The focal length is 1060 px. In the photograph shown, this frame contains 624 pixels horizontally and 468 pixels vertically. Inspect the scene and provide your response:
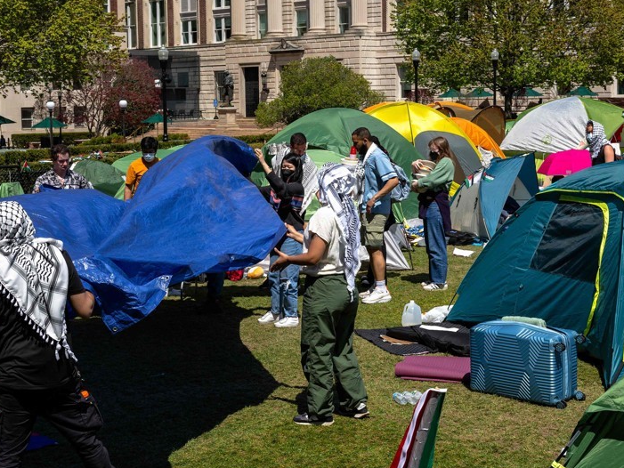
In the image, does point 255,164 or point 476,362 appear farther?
point 255,164

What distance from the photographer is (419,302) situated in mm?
12751

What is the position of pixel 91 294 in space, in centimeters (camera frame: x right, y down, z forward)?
(-136, 37, 651)

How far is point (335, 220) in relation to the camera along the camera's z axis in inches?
316

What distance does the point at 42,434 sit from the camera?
8.26m

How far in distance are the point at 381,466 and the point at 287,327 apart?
4.23 m

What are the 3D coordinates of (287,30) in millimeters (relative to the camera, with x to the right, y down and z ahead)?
(-1452, -12290, 63766)

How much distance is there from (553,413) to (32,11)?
27.6 m

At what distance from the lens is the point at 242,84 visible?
66.4 m

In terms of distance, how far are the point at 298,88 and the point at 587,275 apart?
40681 mm

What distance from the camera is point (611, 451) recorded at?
222 inches

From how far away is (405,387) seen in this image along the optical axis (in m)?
9.29

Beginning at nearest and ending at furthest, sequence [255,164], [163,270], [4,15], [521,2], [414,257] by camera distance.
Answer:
[163,270], [255,164], [414,257], [4,15], [521,2]

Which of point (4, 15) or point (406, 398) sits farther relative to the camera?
point (4, 15)

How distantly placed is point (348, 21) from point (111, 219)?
2098 inches

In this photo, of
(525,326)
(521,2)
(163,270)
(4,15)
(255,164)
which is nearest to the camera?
(163,270)

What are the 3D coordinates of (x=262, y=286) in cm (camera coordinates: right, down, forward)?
(-65, 69, 1388)

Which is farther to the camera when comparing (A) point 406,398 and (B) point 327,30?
(B) point 327,30

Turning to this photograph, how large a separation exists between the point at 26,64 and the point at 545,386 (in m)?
27.1

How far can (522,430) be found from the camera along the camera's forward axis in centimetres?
816

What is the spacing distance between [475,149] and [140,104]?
3626 centimetres

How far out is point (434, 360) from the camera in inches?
382

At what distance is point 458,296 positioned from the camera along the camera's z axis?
36.2 feet
